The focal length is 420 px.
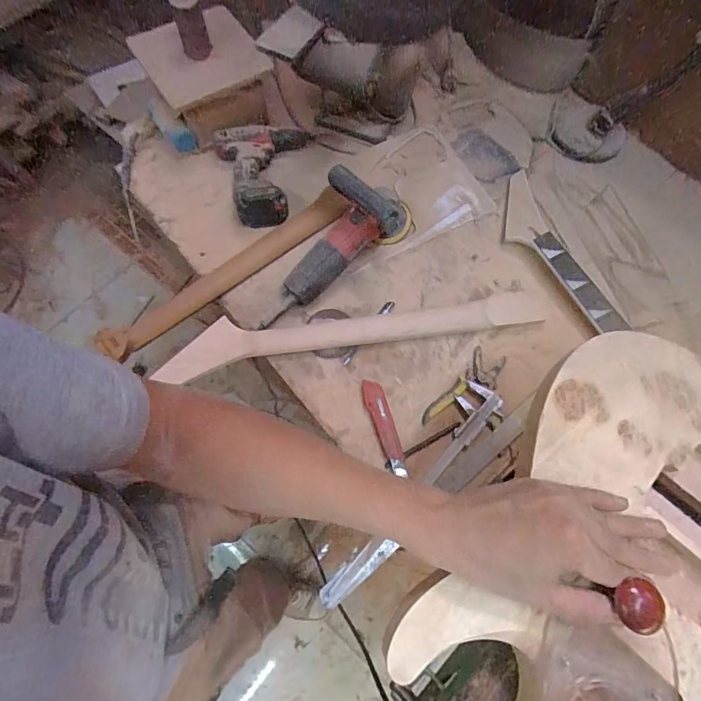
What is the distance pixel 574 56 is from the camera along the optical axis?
2.774ft

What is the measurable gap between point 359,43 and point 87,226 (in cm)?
137.9

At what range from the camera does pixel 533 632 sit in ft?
1.00

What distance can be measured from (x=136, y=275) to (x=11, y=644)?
1.47m

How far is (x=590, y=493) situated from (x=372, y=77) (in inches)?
27.11

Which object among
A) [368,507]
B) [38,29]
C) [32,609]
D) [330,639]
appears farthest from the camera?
[38,29]

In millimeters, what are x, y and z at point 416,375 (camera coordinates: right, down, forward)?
(109, 41, 696)

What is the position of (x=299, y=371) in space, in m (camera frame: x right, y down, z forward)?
(-0.084, 0.035, 0.691)

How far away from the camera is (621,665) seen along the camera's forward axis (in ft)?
1.00

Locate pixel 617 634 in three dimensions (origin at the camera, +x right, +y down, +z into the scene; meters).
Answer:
(0.194, 0.206, 0.309)

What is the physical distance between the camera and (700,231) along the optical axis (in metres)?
0.79

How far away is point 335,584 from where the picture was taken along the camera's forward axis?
58.9cm

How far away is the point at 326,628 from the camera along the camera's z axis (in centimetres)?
116.9

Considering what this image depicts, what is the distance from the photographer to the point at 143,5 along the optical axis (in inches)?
29.26

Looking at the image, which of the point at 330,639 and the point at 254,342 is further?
the point at 330,639

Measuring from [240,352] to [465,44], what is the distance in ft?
2.43

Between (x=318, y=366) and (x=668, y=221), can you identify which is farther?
(x=668, y=221)

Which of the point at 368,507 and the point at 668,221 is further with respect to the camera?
the point at 668,221

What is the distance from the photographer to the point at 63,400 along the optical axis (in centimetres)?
24.9

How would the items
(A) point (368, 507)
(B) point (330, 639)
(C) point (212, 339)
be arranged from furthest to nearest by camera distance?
(B) point (330, 639)
(C) point (212, 339)
(A) point (368, 507)

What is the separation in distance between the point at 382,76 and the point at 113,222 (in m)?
1.28

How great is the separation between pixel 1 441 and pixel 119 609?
0.19m

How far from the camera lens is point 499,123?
2.775 ft
